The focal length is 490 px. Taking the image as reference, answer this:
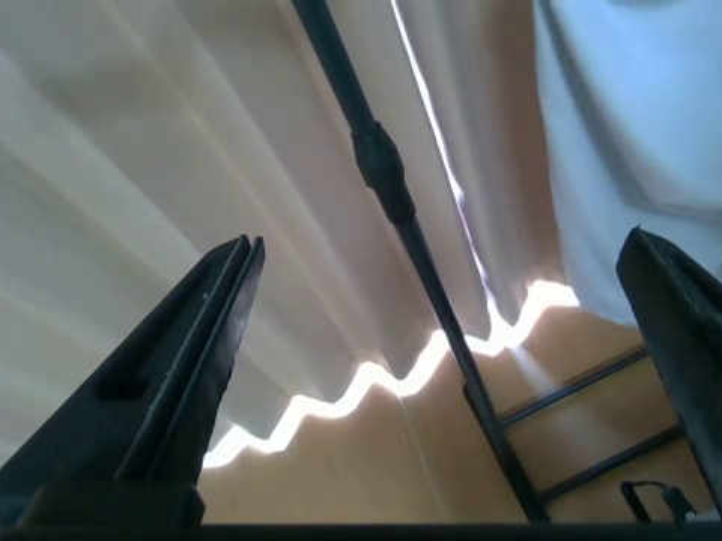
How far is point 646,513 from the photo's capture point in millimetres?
793

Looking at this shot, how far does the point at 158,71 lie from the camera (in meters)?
0.50

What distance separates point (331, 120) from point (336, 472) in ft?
2.50

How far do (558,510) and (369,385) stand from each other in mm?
464

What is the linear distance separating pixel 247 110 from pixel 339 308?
38.8 centimetres

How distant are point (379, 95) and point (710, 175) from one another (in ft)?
1.17

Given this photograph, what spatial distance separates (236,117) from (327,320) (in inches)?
16.46

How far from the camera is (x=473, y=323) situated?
0.95 metres

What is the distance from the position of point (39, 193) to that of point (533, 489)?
2.910 ft

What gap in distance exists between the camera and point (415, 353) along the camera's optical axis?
1.01 m

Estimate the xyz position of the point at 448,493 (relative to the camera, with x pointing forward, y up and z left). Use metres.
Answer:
(0.935, -0.433, -0.172)

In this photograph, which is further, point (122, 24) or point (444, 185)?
point (444, 185)

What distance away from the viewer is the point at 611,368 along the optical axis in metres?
0.95

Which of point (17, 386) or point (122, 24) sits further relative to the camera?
point (17, 386)

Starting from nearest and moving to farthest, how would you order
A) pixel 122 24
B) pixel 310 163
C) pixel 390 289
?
pixel 122 24 < pixel 310 163 < pixel 390 289

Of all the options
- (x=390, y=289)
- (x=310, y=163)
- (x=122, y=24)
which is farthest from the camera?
(x=390, y=289)

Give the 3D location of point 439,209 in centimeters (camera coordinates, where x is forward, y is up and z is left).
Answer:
(71.5, 9.0, -11.7)

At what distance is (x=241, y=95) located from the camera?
53.7cm

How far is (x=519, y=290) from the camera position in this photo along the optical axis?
914mm

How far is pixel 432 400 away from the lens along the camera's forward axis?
1.05 meters

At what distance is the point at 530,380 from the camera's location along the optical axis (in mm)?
1002

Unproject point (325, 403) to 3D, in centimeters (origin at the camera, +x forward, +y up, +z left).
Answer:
(107.6, -28.9, 7.4)

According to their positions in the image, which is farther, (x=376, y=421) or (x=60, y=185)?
(x=376, y=421)
